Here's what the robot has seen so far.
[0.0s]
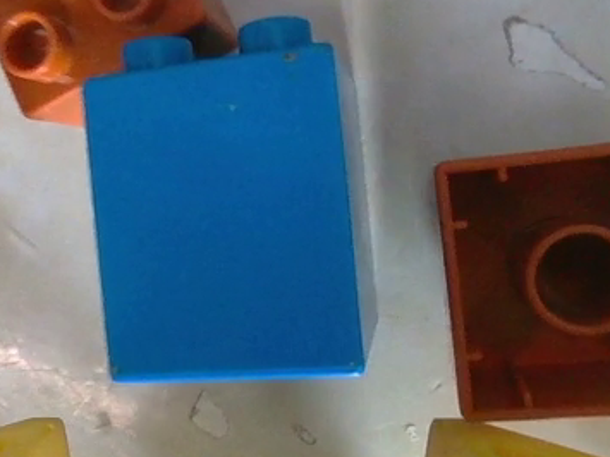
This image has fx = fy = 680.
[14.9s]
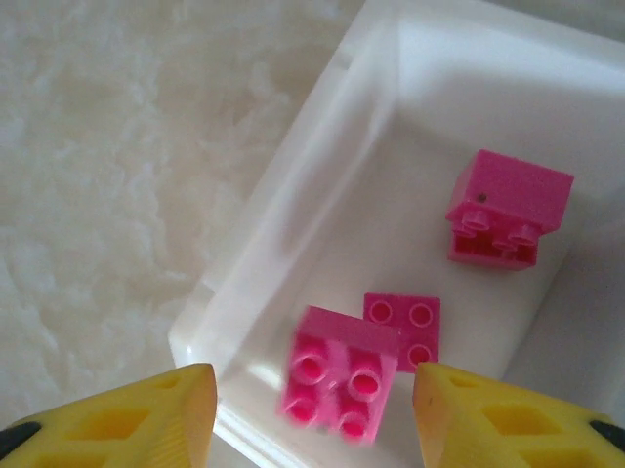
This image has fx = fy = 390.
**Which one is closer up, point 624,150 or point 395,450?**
Point 624,150

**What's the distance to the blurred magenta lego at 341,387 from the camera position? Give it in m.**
Approx. 0.118 m

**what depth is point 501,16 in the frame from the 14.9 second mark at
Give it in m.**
Approx. 0.117 m

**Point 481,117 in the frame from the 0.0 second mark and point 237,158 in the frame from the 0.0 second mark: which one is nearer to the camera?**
Point 237,158 in the frame from the 0.0 second mark

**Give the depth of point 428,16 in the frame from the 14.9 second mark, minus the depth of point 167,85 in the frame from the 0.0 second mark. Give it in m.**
0.044 m

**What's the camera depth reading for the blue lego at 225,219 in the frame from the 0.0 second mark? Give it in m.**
Approx. 0.080 m

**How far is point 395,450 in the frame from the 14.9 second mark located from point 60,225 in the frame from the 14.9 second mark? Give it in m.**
Approx. 0.228 m

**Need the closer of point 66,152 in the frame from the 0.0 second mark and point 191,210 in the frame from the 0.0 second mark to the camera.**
Point 191,210 in the frame from the 0.0 second mark

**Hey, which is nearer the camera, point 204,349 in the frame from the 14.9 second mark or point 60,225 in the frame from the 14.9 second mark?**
Point 204,349 in the frame from the 14.9 second mark

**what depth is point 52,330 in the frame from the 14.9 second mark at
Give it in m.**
Approx. 0.222 m

